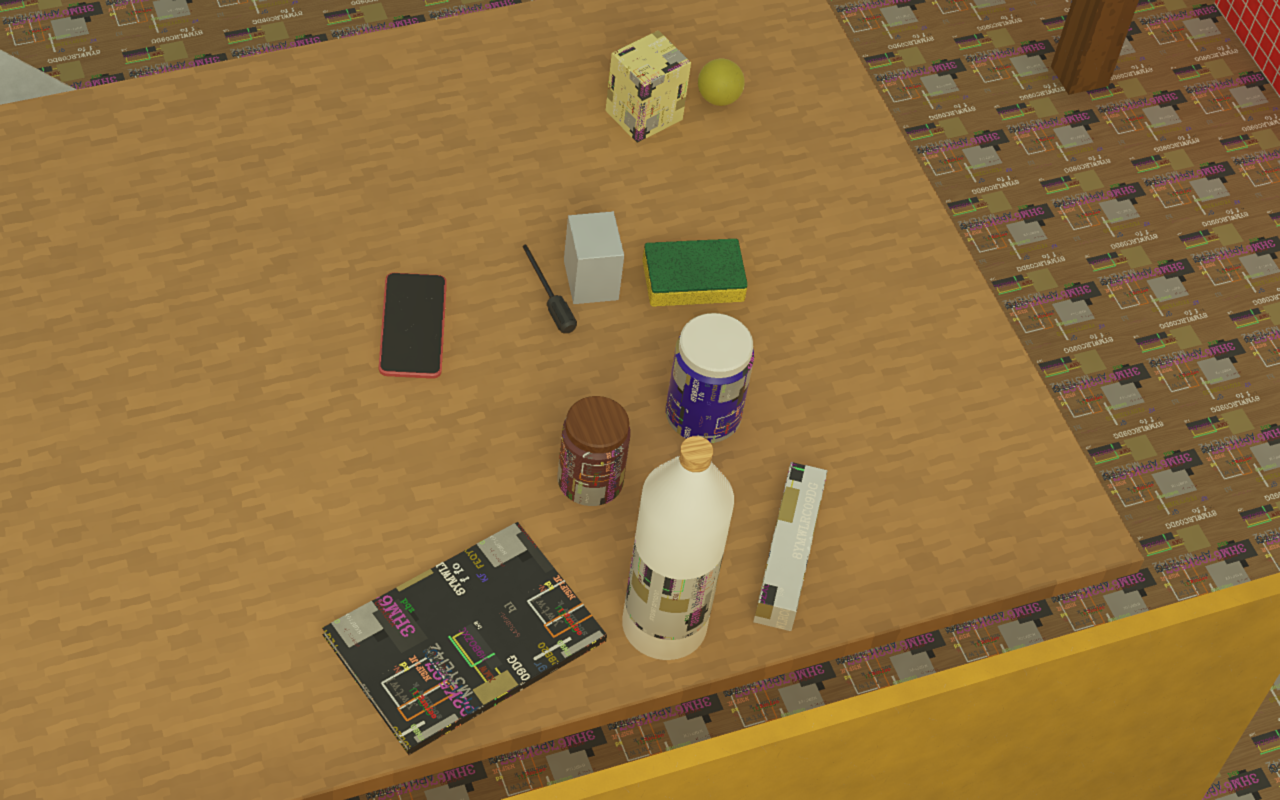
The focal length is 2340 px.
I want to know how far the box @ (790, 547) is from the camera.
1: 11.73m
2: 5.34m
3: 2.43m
3
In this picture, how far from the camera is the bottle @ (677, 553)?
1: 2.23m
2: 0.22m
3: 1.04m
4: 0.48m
1
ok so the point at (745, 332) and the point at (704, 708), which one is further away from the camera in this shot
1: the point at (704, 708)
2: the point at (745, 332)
1
